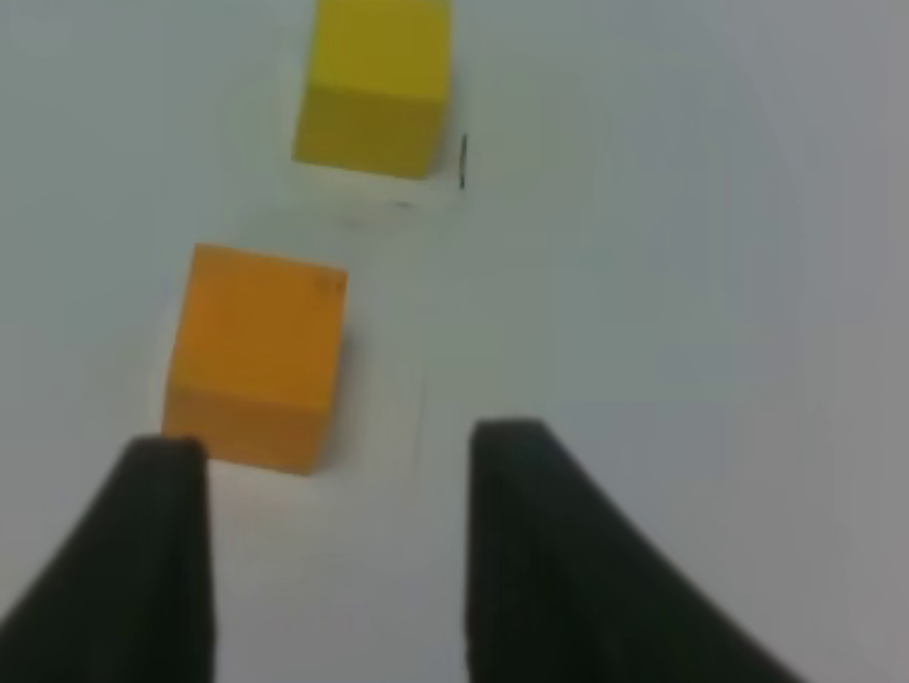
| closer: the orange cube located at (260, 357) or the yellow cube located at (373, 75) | orange cube |
